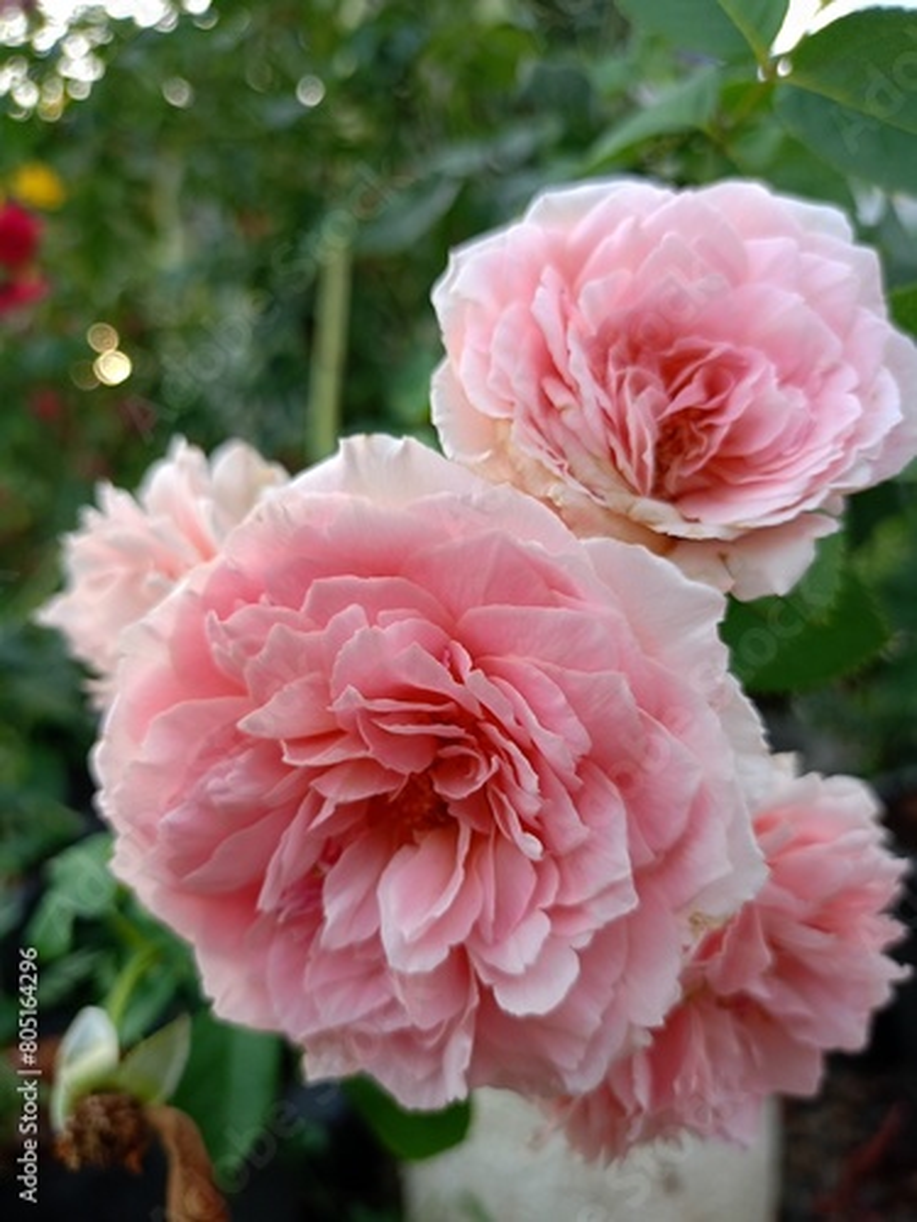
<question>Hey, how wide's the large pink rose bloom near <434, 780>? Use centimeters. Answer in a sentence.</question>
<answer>From the image, the width of the large pink rose bloom near <434, 780> is estimated at 8.3 cm.</answer>
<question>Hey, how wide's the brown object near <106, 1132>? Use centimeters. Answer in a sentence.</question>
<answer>From the image, the width of the brown object near <106, 1132> is estimated at 1.5 cm.</answer>
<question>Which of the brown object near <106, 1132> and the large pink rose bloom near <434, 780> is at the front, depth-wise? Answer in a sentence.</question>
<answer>In the depth comparison of the brown object near <106, 1132> and the large pink rose bloom near <434, 780>, the closer one is the large pink rose bloom.</answer>
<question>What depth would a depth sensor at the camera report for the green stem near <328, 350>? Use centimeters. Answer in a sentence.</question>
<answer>The distance between the lens and the green stem near <328, 350> is 46.8 cm.</answer>
